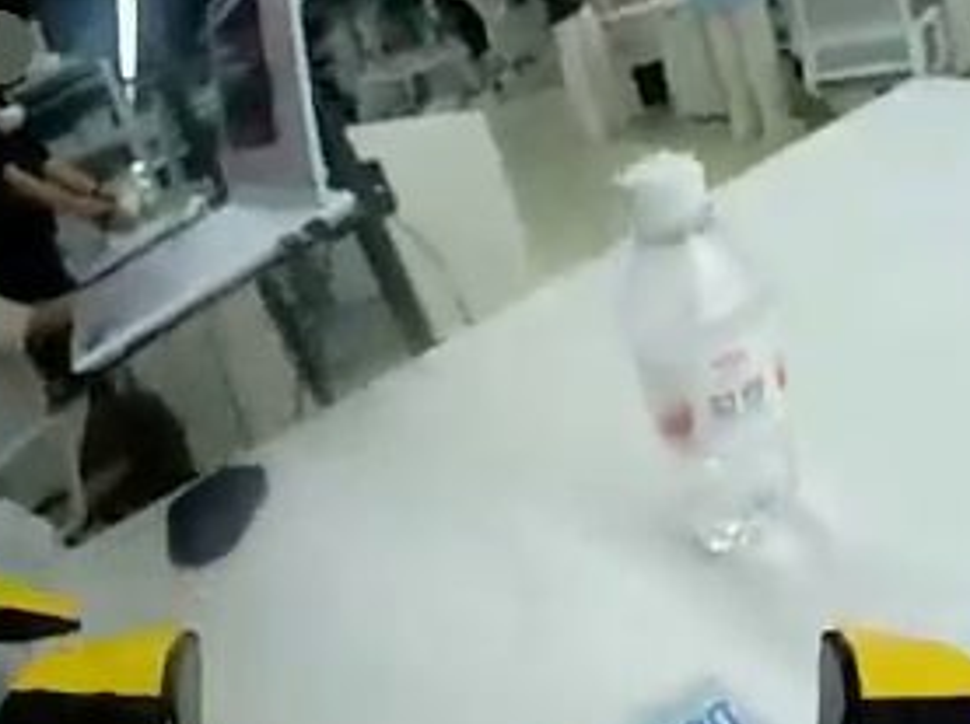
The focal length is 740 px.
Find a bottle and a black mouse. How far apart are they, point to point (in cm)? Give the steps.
Bottle: at (698, 309), depth ≈ 26.5 cm
Black mouse: at (215, 512), depth ≈ 47.5 cm
Offset across the image ≈ 30.4 cm
Depth offset = 47.5 - 26.5 = 21.0 cm
Distance = sqrt(offset across the image^2 + depth offset^2) = sqrt(30.4^2 + 21.0^2) = 36.9 cm
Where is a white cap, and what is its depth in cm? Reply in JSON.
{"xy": [667, 187], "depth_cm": 25.5}
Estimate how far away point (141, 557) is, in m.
0.480
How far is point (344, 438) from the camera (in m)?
0.549
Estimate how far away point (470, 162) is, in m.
2.104
